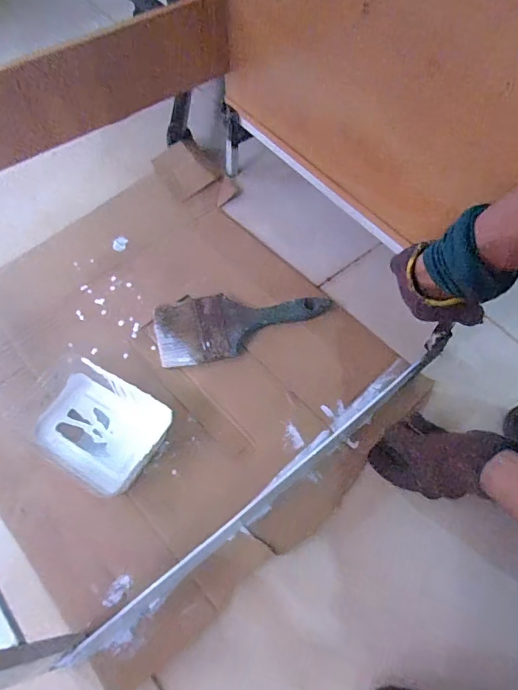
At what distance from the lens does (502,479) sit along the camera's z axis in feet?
1.270

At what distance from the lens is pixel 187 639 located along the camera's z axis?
449 millimetres

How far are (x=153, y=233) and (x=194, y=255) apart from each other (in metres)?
0.078

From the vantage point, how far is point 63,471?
1.712 ft

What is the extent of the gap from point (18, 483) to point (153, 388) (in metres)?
0.186

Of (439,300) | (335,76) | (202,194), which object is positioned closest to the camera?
(439,300)

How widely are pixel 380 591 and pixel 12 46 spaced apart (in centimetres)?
137.3

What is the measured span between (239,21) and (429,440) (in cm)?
54.6

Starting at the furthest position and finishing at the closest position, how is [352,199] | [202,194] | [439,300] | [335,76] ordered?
[202,194] → [352,199] → [335,76] → [439,300]

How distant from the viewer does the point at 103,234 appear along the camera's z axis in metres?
0.698

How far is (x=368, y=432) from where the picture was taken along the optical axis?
54.9cm

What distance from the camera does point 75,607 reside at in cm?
46.0

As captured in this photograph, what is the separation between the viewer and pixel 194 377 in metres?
0.584

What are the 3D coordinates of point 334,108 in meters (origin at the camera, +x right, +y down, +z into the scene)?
(0.086, -0.272, 0.515)

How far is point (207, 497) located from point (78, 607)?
16.8 cm

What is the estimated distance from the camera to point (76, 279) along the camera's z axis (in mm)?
667

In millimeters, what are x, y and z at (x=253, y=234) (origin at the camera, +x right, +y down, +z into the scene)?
(-9, -177, 715)

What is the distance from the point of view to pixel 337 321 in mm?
622

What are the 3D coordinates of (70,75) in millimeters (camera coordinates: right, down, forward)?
(-211, -302, 501)

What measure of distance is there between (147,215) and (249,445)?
15.79 inches

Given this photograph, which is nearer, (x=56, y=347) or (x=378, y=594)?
(x=378, y=594)

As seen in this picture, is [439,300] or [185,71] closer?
[439,300]
